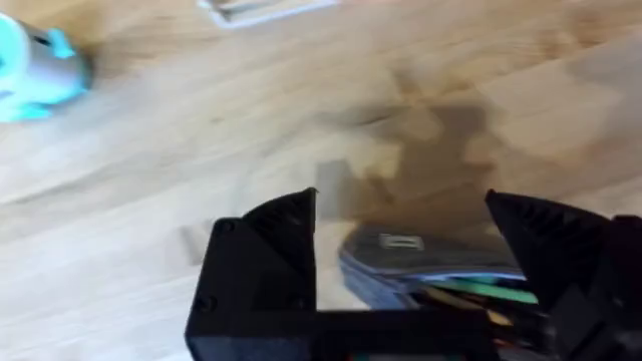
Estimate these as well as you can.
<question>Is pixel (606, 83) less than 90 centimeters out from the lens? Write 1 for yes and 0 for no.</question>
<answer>1</answer>
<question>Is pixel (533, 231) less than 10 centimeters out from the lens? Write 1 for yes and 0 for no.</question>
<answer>0</answer>
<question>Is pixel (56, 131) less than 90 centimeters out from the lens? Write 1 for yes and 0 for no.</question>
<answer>1</answer>
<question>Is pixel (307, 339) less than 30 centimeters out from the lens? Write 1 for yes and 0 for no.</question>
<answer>1</answer>
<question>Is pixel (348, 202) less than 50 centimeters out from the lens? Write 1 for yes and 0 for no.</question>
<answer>1</answer>
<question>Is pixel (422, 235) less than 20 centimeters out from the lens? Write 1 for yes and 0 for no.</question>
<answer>0</answer>
